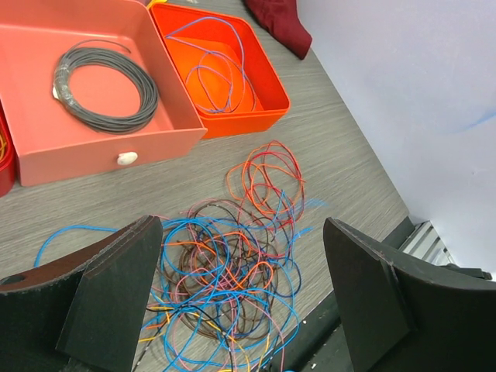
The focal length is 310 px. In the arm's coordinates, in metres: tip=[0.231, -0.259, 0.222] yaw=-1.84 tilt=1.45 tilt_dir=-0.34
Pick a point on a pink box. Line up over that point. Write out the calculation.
Pink box: at (57, 149)
Where the gripper would land: (130, 298)
Error right in the picture: about -0.097 m
Error up in the picture: about 0.096 m
Picture right, in the arm's axes = (cos(yaw), sin(yaw)) = (cos(-1.84), sin(-1.84)) = (-0.266, -0.964)
Picture up, in the arm's axes = (-sin(yaw), cos(yaw)) = (0.964, -0.266)
Move = error right * picture right + error up * picture up = -0.097 * (-0.266, -0.964) + 0.096 * (0.964, -0.266) = (0.118, 0.068) m
New position = tip + move = (0.231, -0.259) + (0.118, 0.068) = (0.349, -0.191) m
Length of the move = sqrt(0.118^2 + 0.068^2) = 0.136 m
Lined up already (within 0.02 m)? 0.136 >= 0.02, so no
